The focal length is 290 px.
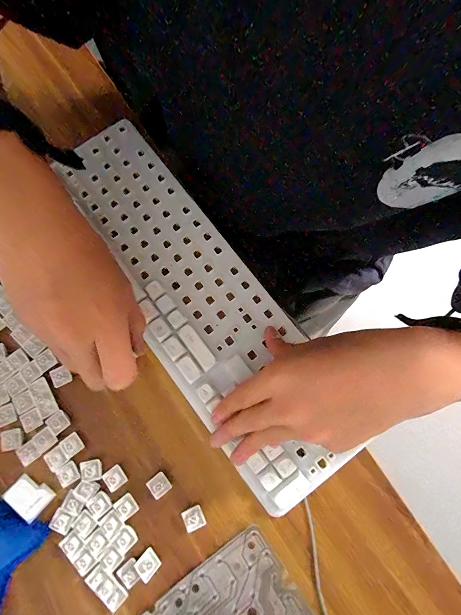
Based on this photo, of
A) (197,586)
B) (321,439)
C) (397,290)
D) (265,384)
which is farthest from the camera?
(397,290)

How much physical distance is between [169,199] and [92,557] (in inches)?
13.76

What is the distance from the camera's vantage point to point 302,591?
257 millimetres

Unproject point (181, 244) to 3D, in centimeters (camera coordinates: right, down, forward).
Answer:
(-5.2, -6.7, 30.7)

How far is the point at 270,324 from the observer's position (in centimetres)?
29.1

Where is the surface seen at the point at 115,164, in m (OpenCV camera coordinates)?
(-0.129, -0.161, 0.323)

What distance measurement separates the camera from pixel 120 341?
0.701 feet

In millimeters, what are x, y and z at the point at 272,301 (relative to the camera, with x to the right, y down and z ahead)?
(43, -6, 296)

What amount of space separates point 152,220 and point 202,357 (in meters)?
0.156

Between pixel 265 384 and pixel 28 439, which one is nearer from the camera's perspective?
pixel 265 384

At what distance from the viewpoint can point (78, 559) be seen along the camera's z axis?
255 millimetres

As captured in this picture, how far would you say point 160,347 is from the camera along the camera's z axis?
288mm

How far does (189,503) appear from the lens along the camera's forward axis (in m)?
0.271

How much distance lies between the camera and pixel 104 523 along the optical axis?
25.9cm

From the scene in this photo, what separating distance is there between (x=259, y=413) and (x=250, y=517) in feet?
0.390

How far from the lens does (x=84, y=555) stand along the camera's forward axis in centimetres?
25.5

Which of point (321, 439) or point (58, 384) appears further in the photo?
point (58, 384)

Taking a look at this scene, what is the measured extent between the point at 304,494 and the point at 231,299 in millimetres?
195

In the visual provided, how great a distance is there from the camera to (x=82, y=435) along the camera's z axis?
0.277 metres

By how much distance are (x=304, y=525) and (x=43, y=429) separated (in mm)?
262

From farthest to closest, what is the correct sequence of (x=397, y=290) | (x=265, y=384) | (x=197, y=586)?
(x=397, y=290)
(x=197, y=586)
(x=265, y=384)

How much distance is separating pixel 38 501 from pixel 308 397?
0.260 meters

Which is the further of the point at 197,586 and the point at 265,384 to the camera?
the point at 197,586
